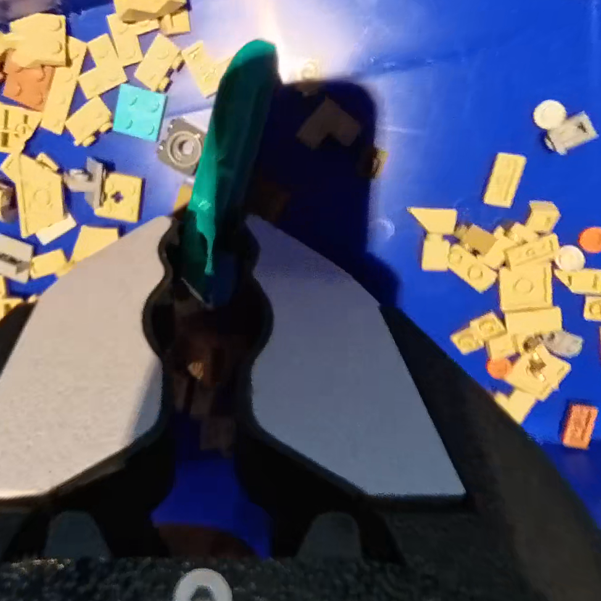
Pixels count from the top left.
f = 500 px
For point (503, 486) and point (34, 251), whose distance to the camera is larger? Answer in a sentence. Point (34, 251) is deeper.
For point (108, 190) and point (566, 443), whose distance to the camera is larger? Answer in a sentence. Point (566, 443) is deeper.
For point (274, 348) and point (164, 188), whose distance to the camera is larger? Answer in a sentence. Point (164, 188) is deeper.
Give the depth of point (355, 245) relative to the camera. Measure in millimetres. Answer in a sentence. The depth is 182 millimetres.
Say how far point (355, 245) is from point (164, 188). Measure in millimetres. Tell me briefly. Close to 71 millimetres.
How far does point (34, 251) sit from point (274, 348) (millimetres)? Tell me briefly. About 138 millimetres, straight-line.
